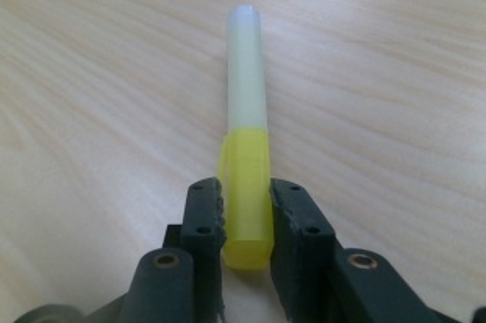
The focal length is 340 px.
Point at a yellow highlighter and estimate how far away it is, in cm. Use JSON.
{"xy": [244, 175], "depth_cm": 9.4}
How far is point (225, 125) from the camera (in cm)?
14.7
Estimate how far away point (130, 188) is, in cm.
13.5
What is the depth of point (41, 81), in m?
0.18
